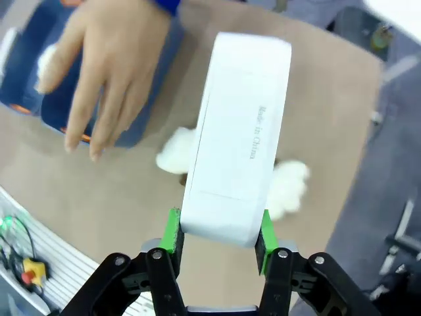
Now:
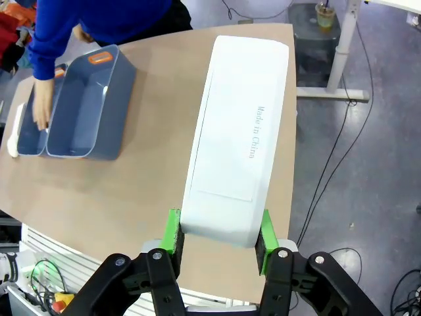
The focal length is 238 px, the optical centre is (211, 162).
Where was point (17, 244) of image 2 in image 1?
out of view
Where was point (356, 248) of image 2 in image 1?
hidden
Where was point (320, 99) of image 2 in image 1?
hidden
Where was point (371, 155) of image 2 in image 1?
[365, 178]
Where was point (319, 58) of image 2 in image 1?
hidden
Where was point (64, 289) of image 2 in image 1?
[33, 255]
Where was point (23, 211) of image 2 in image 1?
out of view
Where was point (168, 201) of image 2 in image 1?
hidden
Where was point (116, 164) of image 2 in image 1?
[133, 155]
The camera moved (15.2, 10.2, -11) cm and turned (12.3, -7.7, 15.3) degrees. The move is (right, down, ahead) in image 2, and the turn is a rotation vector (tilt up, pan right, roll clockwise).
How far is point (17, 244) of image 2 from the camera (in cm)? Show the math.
Same point in image 1: out of view, so can't triangulate
Depth ≈ 166.4 cm
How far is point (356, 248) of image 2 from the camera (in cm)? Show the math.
Same point in image 1: hidden, so can't triangulate
Depth ≈ 105.8 cm
